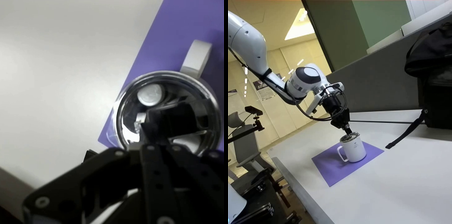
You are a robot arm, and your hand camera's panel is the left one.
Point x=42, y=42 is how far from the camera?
13.3 in
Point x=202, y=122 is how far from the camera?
6.6 in
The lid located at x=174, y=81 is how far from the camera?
6.9 in
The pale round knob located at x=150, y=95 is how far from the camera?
7.3 in
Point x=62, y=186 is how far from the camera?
3.7 in
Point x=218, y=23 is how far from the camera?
9.7 in
